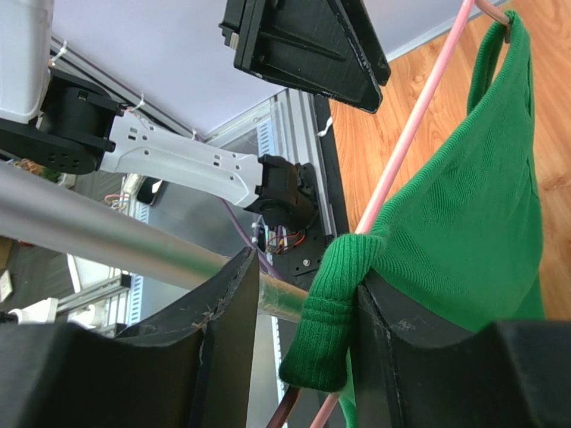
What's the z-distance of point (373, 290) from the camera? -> 101 mm.
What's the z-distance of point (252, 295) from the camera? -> 125 mm.
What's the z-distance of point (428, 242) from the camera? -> 158 mm.
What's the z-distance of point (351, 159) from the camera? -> 653 mm.
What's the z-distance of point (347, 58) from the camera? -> 213 mm.
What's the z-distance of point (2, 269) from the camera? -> 3318 mm.
